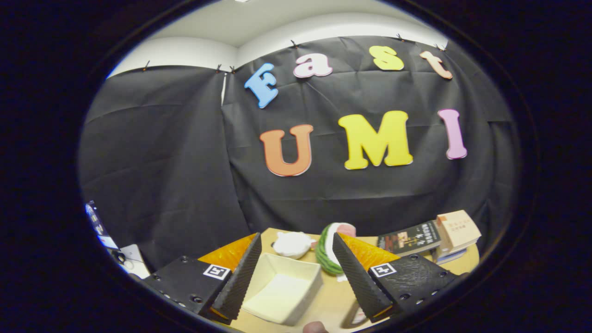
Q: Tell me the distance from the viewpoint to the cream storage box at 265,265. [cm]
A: 38.6 centimeters
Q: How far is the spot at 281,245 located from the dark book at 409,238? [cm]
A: 51.0 centimeters
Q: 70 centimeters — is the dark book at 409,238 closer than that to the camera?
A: Yes
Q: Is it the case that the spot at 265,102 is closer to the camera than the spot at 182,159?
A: No
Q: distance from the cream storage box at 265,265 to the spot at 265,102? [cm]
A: 100.9 centimeters
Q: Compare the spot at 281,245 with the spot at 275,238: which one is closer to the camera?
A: The spot at 281,245
